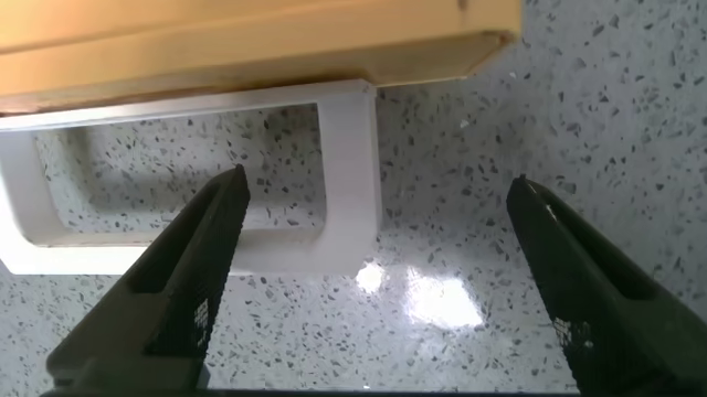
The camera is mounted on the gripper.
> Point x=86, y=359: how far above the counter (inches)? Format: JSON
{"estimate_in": 3.8}
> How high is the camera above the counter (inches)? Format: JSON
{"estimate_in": 5.5}
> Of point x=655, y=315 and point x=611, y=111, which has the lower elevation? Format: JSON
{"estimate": "point x=611, y=111"}
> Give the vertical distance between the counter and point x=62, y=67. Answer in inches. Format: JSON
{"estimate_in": 3.1}
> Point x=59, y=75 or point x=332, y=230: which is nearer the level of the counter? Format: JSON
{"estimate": "point x=332, y=230"}
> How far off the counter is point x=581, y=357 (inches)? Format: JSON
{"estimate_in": 2.4}
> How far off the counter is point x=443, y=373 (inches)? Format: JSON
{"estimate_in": 0.0}
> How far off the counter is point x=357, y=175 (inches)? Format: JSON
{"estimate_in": 1.7}
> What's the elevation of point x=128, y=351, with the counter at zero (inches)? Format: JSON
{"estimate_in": 3.7}
